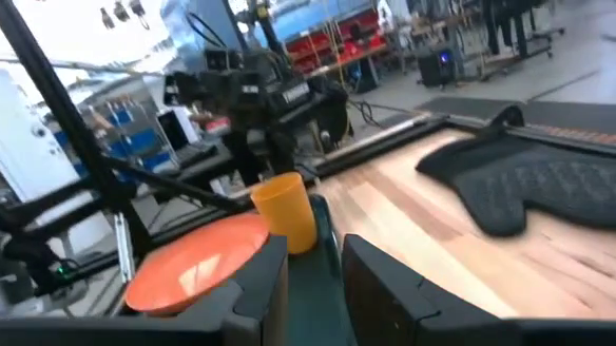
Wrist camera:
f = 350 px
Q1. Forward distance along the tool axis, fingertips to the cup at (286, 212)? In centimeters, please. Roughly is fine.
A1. About 34 centimeters.

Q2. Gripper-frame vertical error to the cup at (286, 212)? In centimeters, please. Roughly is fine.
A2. Down 14 centimeters.

